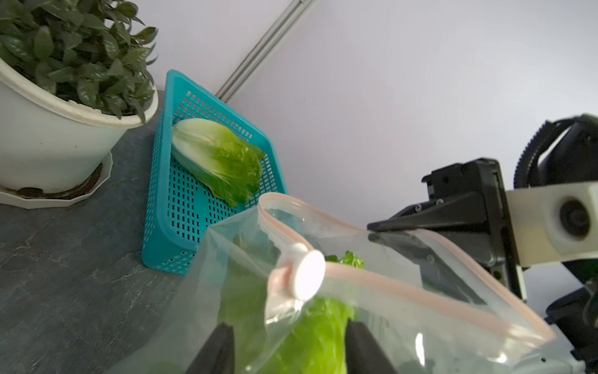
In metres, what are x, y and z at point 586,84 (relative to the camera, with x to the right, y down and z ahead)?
(0.610, -0.206, 0.628)

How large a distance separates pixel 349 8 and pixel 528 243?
0.735 meters

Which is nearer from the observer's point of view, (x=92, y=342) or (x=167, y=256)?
(x=92, y=342)

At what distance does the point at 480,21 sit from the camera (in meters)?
0.667

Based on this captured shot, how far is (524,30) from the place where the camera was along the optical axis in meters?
0.646

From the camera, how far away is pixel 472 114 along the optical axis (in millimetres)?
696

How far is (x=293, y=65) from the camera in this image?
800 millimetres

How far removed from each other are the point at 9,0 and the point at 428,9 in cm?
77.4

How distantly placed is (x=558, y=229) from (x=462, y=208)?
1.78 inches

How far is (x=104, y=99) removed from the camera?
0.265 meters

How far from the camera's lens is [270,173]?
592 mm

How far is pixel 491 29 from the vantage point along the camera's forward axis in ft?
2.174

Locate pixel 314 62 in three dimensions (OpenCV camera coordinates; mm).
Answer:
(43, -326, 782)

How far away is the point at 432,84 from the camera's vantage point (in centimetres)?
71.1

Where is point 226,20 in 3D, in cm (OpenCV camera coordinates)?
(-17.0, -36.1, 63.7)

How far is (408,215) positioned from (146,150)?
449 millimetres

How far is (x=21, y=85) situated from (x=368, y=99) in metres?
0.696

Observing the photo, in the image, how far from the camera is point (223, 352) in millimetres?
80

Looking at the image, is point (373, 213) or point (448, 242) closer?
point (448, 242)

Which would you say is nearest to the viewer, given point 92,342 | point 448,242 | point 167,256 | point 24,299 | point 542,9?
point 448,242

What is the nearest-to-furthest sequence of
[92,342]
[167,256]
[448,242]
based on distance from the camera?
[448,242]
[92,342]
[167,256]

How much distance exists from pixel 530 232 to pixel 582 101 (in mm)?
687
